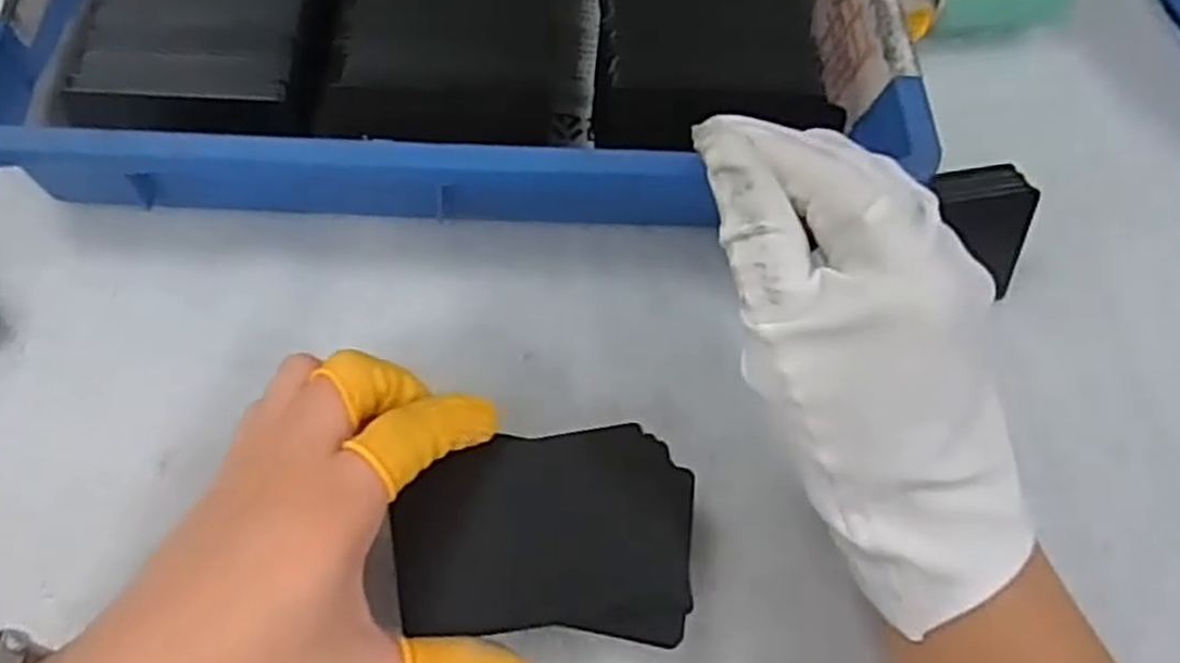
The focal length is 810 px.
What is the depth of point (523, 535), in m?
0.253
